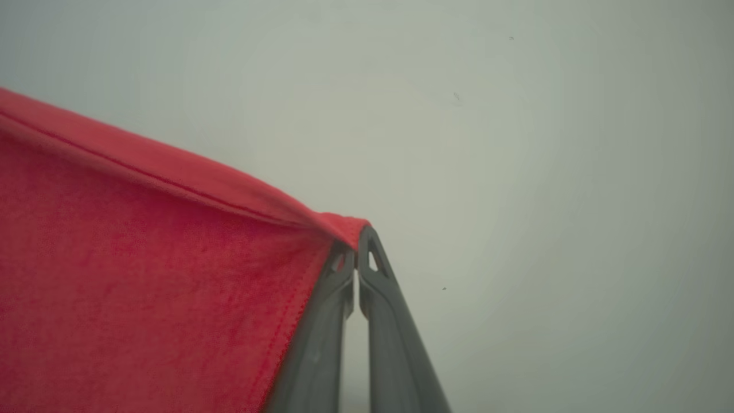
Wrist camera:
The 3D distance between the spot at [142, 106] and the spot at [105, 79] comes to 0.076 m.
In camera coordinates, the spot at [183, 16] has a depth of 0.421 m.
Taking depth into account, the spot at [438, 61] and the spot at [233, 136] are 0.354 m apart.
In this image, the depth of the spot at [594, 120] is roughly 0.444 m.
